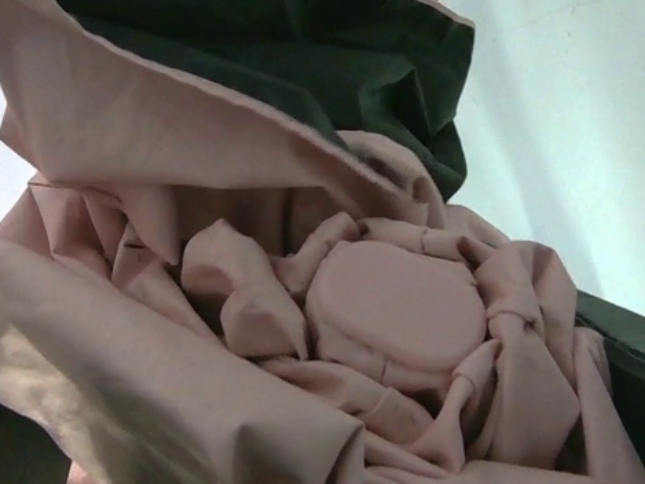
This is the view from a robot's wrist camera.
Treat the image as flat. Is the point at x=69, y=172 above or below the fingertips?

Above

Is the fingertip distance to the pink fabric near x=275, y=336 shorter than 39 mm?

No

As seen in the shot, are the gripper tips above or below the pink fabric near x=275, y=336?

Above

